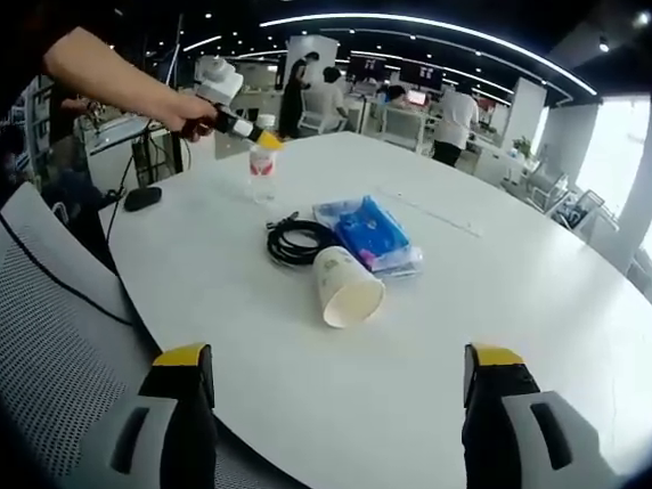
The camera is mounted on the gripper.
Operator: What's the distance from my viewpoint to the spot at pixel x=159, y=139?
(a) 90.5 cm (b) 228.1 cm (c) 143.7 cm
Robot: c
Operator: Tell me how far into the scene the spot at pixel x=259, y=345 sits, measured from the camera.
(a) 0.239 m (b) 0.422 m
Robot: a
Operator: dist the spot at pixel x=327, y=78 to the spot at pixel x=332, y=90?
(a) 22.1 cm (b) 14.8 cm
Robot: a
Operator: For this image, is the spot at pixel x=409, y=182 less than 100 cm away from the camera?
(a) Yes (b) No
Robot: a
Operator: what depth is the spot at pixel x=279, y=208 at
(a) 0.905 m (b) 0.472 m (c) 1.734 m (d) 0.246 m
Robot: b
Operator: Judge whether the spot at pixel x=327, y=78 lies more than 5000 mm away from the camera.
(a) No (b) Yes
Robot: a
